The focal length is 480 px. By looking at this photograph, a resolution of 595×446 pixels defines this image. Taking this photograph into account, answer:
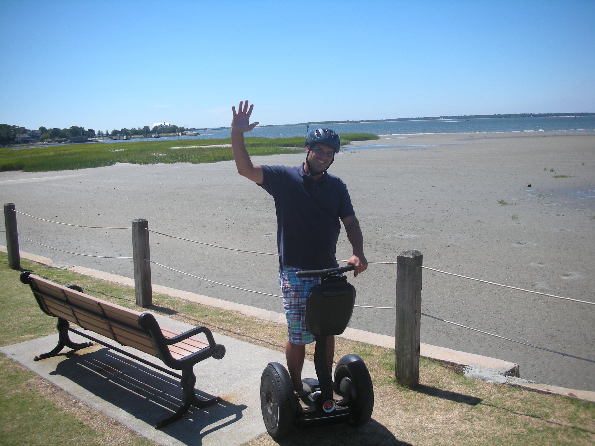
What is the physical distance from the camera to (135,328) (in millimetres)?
3342

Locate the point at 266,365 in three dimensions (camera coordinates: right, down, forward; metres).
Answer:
(-0.25, 1.18, 3.95)

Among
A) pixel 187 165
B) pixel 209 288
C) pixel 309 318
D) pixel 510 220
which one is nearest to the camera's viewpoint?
pixel 309 318

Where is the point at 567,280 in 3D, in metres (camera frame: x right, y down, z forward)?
(4.03, 0.87, 7.14)

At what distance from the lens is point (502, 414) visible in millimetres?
3371

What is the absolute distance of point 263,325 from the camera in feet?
17.5

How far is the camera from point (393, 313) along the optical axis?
6.25 metres

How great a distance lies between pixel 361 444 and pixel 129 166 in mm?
34584

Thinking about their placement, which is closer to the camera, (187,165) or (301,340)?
(301,340)

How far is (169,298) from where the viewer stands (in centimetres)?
636

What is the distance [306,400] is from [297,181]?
140 centimetres

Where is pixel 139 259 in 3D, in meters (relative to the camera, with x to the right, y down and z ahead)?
(-2.00, 0.46, 6.05)

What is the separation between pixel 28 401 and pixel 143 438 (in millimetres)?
1129

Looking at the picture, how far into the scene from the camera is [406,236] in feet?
33.3

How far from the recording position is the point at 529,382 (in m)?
3.86

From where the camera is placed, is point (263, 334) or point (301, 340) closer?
point (301, 340)

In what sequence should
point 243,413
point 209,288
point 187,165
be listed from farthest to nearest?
point 187,165 → point 209,288 → point 243,413

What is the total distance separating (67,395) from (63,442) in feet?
2.31

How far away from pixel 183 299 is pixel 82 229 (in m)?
6.94

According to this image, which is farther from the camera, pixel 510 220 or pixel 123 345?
pixel 510 220

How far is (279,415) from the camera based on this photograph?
2.93 m

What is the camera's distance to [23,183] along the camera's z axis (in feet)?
81.5

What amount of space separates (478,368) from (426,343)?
91 cm
